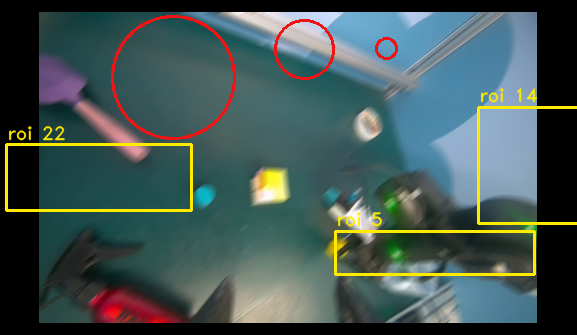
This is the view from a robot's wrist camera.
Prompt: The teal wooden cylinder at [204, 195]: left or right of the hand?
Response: Left.

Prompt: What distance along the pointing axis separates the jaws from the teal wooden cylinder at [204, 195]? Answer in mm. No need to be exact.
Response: Approx. 199 mm.

